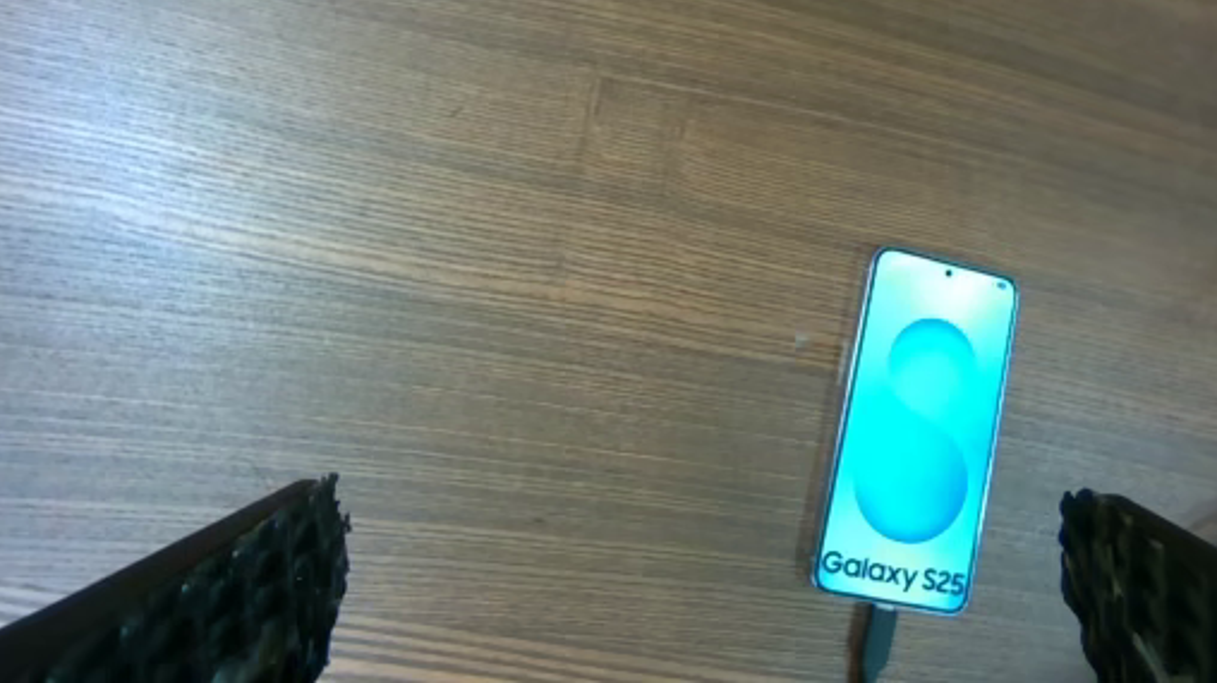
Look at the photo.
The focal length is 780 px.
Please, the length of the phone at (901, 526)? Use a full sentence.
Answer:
The estimated length of the phone at (901, 526) is 145 mm.
